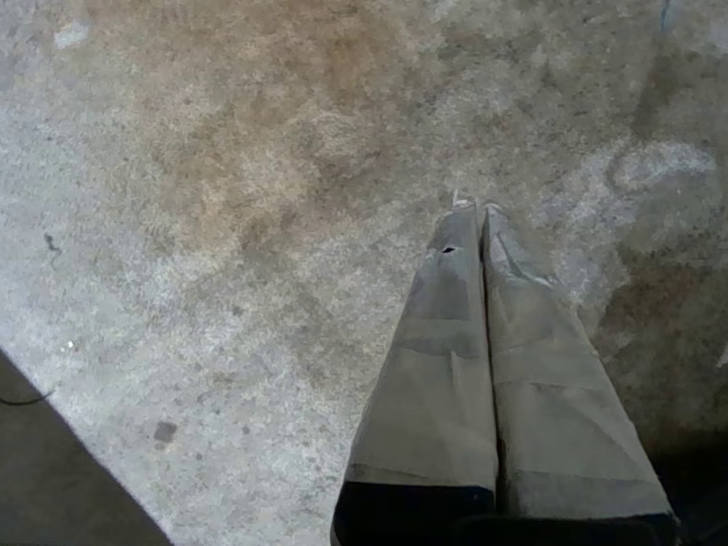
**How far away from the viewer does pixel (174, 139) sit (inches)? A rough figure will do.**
20 inches

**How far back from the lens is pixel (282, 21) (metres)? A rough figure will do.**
0.47 metres

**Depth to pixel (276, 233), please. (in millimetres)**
511 millimetres

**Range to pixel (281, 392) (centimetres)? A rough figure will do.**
55 centimetres

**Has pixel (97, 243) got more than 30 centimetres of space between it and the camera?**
yes

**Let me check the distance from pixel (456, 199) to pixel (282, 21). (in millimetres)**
190 millimetres

